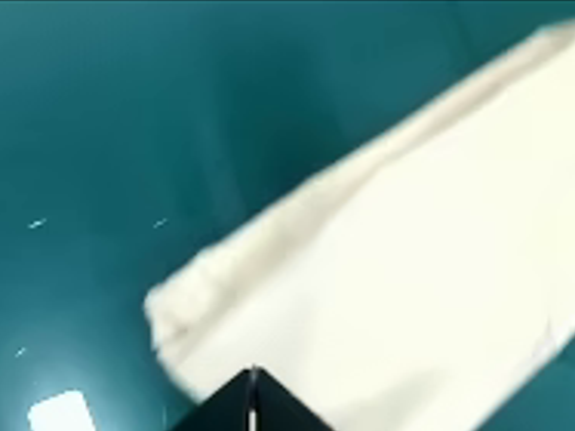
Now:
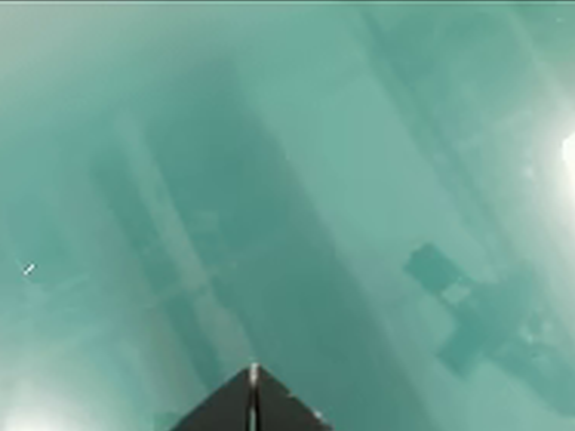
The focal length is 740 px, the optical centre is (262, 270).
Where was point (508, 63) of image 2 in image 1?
out of view
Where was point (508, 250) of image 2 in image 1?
out of view
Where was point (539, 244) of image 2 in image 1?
out of view
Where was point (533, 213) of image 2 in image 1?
out of view
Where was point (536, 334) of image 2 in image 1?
out of view
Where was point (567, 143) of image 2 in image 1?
out of view
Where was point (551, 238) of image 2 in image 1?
out of view
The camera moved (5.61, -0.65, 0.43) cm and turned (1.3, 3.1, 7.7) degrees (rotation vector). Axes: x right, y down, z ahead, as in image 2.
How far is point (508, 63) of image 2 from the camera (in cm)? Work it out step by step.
Same point in image 1: out of view, so can't triangulate
Estimated depth: about 54.3 cm
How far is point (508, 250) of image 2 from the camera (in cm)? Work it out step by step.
Same point in image 1: out of view, so can't triangulate
Estimated depth: about 50.0 cm
